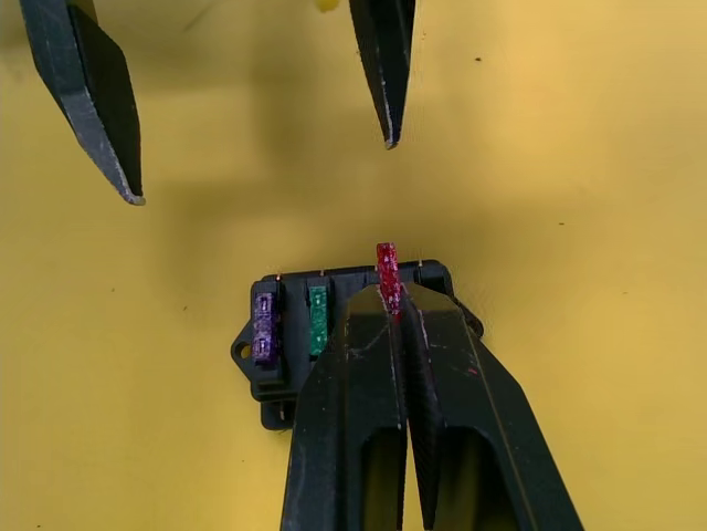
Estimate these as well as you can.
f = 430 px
The camera sees the spot at pixel (303, 232) at a depth of sixteen centimetres.
The depth of the spot at pixel (293, 320) is fourteen centimetres.
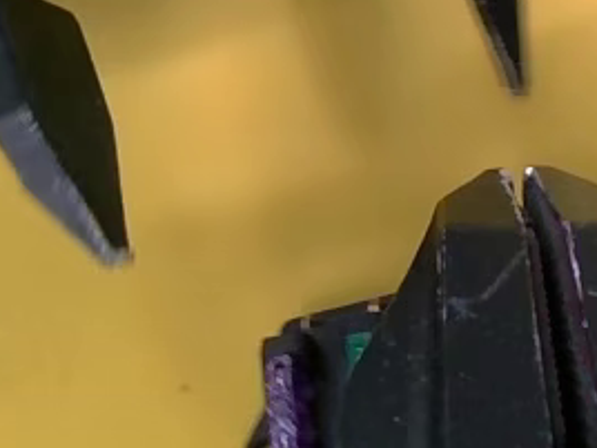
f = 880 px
The camera sees the spot at pixel (517, 371) at a depth of six centimetres.
The depth of the spot at pixel (386, 431) is six centimetres.
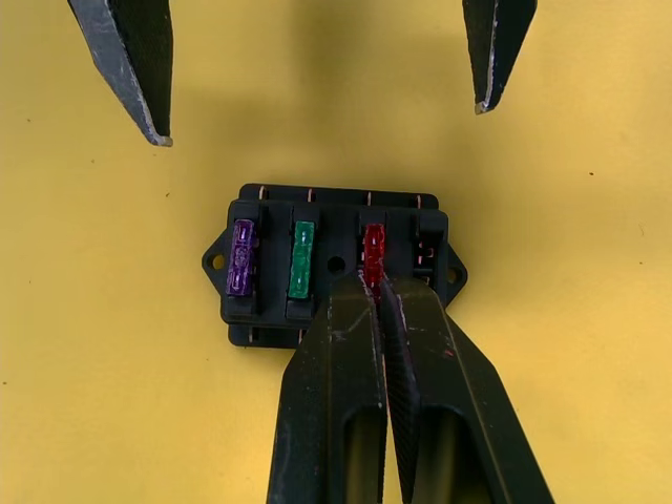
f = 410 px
The camera sees the spot at pixel (153, 330) at a depth of thirteen centimetres.
The depth of the spot at pixel (285, 101) is fourteen centimetres.
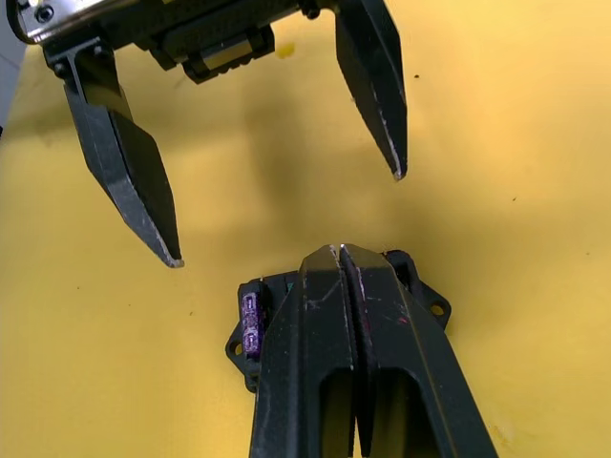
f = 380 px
The camera sees the spot at pixel (109, 72) at a depth of thirteen centimetres.
The depth of the spot at pixel (250, 168) is eighteen centimetres.
